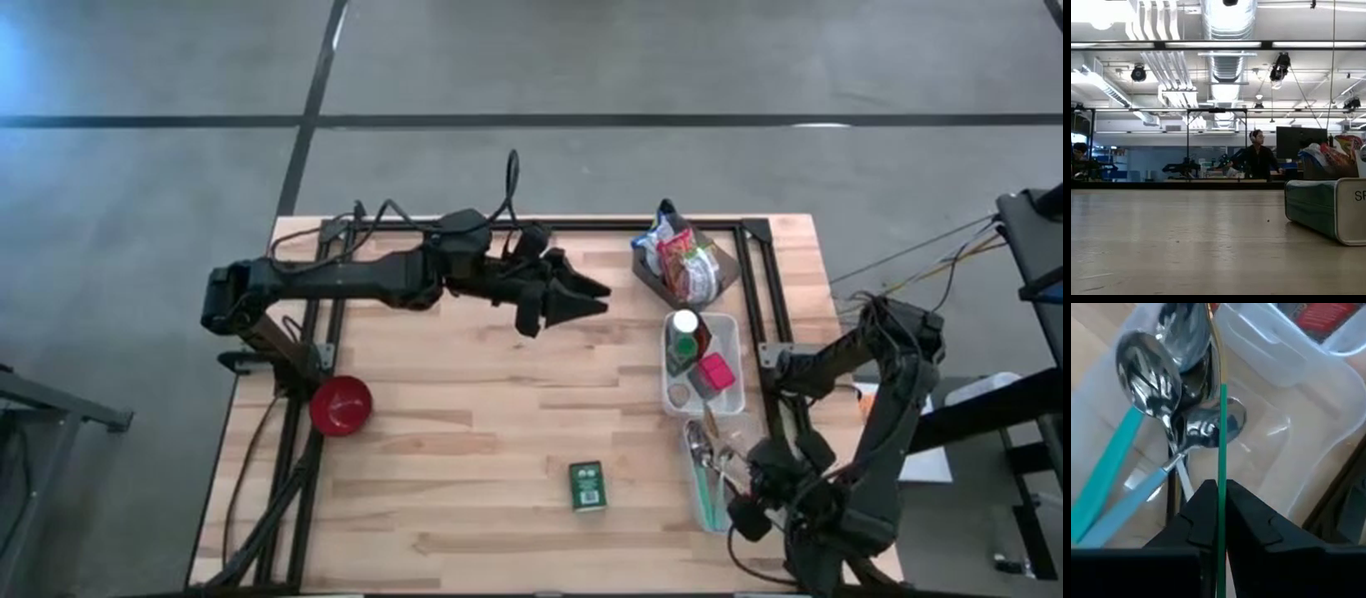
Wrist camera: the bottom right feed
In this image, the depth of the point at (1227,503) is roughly 88 millimeters.
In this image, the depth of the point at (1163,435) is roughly 216 millimeters.
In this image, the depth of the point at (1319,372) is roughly 241 millimeters.
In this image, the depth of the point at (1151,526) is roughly 206 millimeters.
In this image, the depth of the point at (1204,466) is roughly 218 millimeters.
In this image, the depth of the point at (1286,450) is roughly 230 millimeters.
